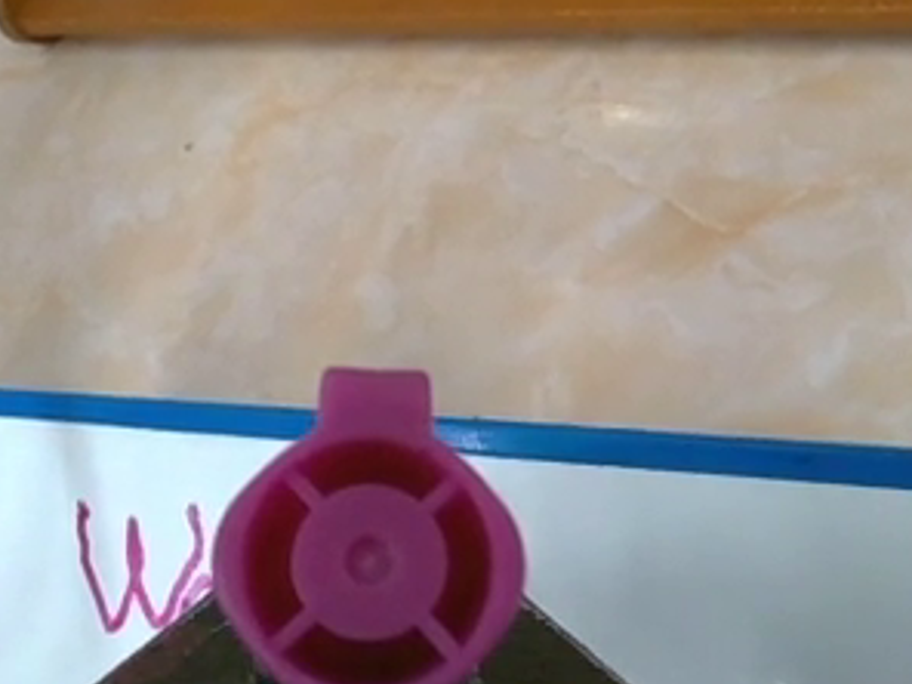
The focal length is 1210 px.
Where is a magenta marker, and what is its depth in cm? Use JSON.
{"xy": [365, 565], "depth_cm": 7.4}
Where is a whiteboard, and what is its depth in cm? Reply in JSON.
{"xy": [811, 602], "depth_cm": 17.5}
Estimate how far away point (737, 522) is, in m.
0.180
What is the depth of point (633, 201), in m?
0.389
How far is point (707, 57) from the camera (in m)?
0.403
